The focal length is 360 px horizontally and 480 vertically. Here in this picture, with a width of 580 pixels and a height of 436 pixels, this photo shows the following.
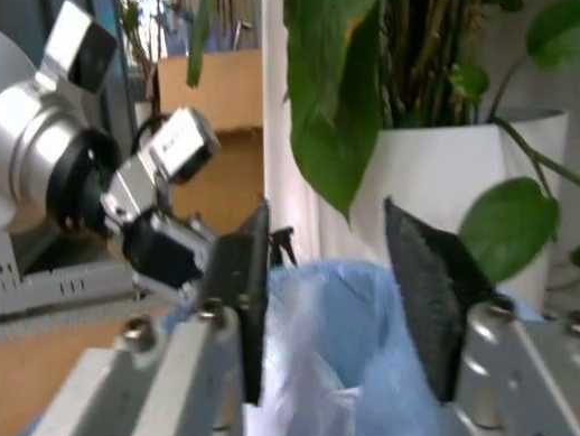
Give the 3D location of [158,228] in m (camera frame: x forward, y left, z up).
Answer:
(0.270, 0.098, -0.006)

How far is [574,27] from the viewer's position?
33.8 cm

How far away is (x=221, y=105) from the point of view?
1062mm

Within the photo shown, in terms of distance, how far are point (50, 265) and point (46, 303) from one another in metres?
0.138

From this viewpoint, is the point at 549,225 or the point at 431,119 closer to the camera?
the point at 549,225

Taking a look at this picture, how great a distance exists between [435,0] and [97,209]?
0.402m

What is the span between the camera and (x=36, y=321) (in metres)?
1.156

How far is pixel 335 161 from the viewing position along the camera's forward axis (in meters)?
0.433

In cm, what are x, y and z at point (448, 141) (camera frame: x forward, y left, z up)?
(42.2, -18.7, 6.7)

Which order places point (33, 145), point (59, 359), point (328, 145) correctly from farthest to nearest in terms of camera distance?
point (59, 359)
point (328, 145)
point (33, 145)

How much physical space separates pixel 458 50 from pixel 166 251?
1.260ft

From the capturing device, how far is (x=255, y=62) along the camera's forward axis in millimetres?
1080

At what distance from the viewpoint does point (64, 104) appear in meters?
0.295

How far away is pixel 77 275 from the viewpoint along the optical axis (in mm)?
1204

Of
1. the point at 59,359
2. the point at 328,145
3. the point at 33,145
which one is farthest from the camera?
the point at 59,359

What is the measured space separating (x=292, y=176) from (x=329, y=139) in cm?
54.9

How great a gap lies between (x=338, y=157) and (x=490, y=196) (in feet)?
0.544

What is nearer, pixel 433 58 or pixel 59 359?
pixel 433 58

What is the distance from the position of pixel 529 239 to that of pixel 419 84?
0.216m

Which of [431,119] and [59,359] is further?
[59,359]

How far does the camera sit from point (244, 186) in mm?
1154

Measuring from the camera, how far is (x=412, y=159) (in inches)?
17.19

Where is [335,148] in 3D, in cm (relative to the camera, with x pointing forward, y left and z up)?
(43.1, -5.5, 6.2)
